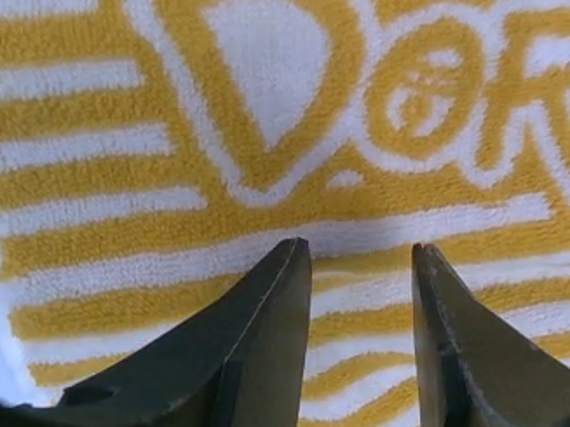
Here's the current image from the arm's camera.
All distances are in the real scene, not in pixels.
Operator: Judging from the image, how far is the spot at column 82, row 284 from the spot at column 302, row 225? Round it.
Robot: ~5 cm
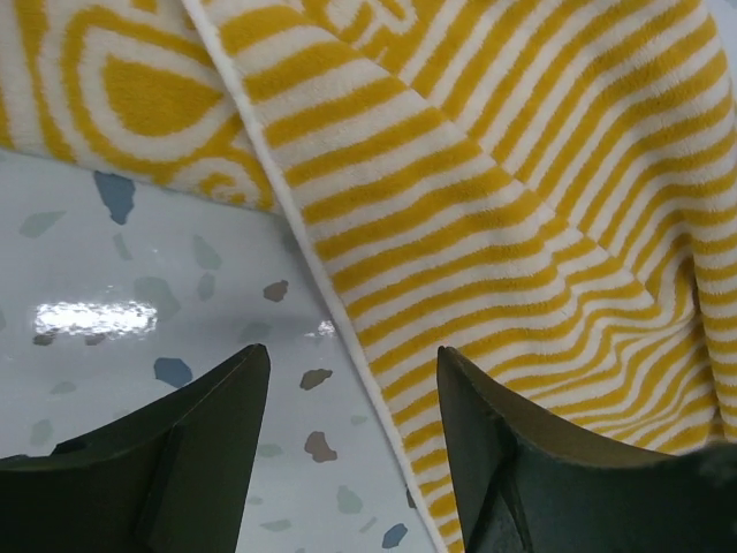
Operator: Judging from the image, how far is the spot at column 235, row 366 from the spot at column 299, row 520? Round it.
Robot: ~14 cm
